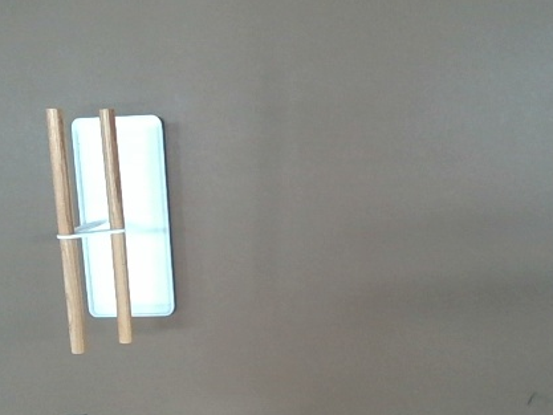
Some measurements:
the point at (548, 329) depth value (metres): 0.623
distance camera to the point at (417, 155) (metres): 0.613
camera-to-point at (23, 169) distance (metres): 0.624
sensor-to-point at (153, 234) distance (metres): 0.621
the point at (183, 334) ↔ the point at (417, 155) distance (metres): 0.358
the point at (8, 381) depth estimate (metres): 0.642
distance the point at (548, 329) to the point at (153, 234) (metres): 0.500
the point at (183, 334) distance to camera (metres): 0.633
